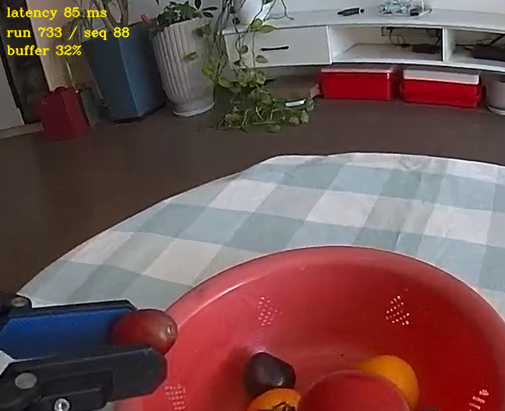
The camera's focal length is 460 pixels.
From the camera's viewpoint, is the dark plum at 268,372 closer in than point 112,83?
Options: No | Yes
Yes
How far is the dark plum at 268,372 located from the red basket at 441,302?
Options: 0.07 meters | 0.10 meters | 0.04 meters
0.10 meters
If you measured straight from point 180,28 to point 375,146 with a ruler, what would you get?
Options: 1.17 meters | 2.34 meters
1.17 meters
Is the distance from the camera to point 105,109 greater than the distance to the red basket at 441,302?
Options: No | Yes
Yes
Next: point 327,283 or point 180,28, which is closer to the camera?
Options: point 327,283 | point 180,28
point 327,283
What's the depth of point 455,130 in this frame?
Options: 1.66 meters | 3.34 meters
1.66 meters
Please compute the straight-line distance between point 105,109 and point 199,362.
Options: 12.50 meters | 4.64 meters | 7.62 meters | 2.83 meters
2.83 meters
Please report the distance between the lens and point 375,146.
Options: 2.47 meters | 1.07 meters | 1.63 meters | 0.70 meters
1.63 meters
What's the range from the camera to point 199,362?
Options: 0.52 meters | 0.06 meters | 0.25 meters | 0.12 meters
0.25 meters
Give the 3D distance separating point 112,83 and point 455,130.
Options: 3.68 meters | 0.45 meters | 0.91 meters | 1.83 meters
1.83 meters
